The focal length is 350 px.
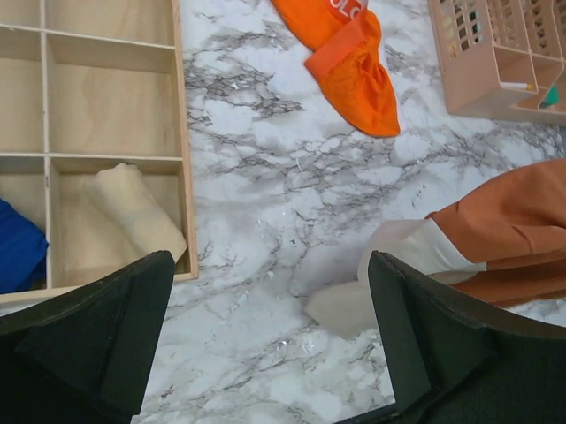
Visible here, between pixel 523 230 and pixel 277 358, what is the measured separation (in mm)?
278

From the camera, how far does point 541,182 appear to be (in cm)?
19.3

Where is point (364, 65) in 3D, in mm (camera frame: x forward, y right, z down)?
(471, 108, -206)

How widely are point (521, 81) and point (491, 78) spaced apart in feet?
0.273

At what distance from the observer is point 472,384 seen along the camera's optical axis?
6.8 cm

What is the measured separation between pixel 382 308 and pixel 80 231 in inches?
11.60

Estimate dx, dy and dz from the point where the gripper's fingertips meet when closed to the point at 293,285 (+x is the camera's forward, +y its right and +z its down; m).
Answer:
(0.249, 0.015, 0.061)

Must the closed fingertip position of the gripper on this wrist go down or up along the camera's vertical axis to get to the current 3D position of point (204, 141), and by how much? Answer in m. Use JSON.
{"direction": "up", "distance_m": 0.101}

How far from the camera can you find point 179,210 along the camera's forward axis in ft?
1.162

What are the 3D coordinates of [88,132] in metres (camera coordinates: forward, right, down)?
(0.335, -0.192, -0.082)

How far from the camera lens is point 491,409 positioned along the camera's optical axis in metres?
0.065

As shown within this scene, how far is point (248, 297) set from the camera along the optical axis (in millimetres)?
376

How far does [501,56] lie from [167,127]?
1.571ft

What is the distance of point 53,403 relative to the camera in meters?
0.073

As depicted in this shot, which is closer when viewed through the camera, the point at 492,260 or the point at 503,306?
the point at 492,260

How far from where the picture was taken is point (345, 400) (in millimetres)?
402

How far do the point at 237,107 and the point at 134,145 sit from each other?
124 mm

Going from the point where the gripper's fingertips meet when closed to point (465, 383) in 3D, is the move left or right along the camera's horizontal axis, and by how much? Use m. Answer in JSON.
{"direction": "right", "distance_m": 0.044}

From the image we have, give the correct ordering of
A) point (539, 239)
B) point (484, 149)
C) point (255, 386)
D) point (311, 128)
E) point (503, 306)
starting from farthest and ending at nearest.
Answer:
point (484, 149) → point (311, 128) → point (255, 386) → point (503, 306) → point (539, 239)

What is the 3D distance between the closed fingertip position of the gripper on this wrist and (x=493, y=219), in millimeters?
136

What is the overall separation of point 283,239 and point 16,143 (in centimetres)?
27.4

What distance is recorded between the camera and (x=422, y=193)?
49.8 cm

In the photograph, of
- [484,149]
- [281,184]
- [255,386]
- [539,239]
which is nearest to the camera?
[539,239]

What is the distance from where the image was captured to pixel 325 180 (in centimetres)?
43.6

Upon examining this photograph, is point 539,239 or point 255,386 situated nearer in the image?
point 539,239

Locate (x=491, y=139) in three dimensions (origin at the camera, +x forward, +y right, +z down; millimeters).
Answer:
(578, 346, -130)

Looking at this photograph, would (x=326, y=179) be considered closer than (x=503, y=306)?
No
